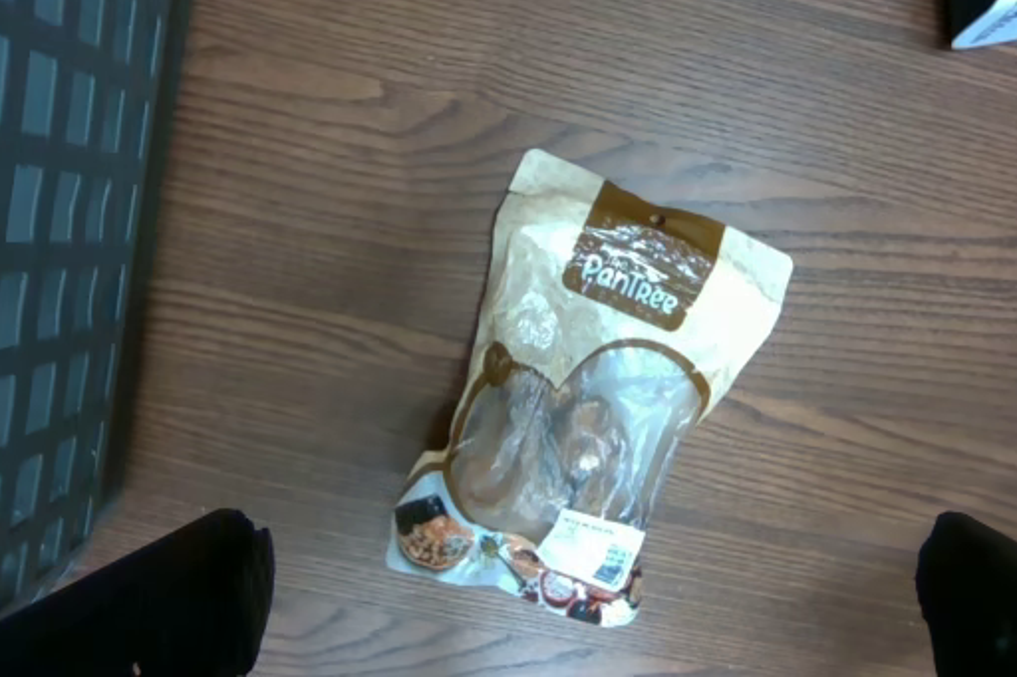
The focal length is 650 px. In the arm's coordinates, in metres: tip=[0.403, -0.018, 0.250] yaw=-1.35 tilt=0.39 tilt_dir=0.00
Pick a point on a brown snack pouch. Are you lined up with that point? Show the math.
Brown snack pouch: at (634, 290)
Going straight down, the gripper lands at: (529, 352)
Error right in the image ≈ 0.053 m
Error up in the image ≈ 0.031 m
Image right, in the arm's axes = (cos(yaw), sin(yaw)) = (cos(-1.35), sin(-1.35)) = (0.219, -0.976)
Image up, in the arm's axes = (-sin(yaw), cos(yaw)) = (0.976, 0.219)
Move = error right × image right + error up × image up = 0.053 × (0.219, -0.976) + 0.031 × (0.976, 0.219) = (0.042, -0.045) m
New position = tip + move = (0.403, -0.018) + (0.042, -0.045) = (0.445, -0.063) m
Distance to move = √(0.042² + (-0.045)²) = 0.062 m
Lined up (within 0.02 m)? 0.062 ≥ 0.02, so no
